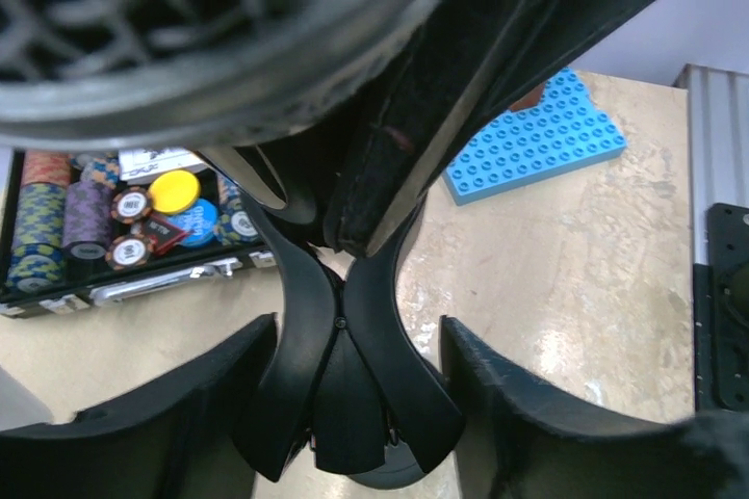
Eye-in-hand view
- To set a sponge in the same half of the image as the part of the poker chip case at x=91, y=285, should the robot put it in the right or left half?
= left
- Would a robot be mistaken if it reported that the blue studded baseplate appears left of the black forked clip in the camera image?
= yes
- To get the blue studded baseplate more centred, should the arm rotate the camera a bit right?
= yes
